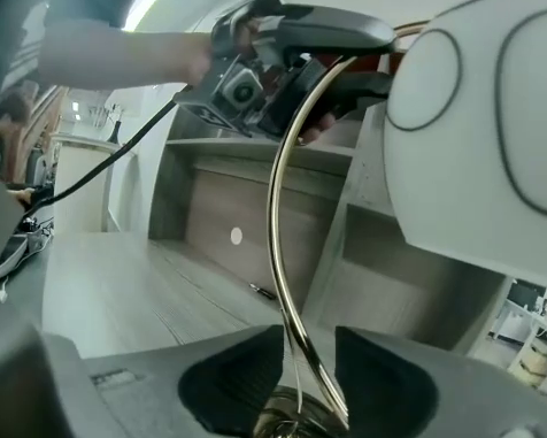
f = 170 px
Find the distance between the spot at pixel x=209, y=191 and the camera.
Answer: 593 mm
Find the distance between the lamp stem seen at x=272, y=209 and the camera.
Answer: 117 mm
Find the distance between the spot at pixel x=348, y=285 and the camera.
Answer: 320 mm
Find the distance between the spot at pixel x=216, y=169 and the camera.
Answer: 569 mm
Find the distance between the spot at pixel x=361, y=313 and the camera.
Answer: 298 mm
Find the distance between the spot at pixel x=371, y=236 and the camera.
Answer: 305 mm
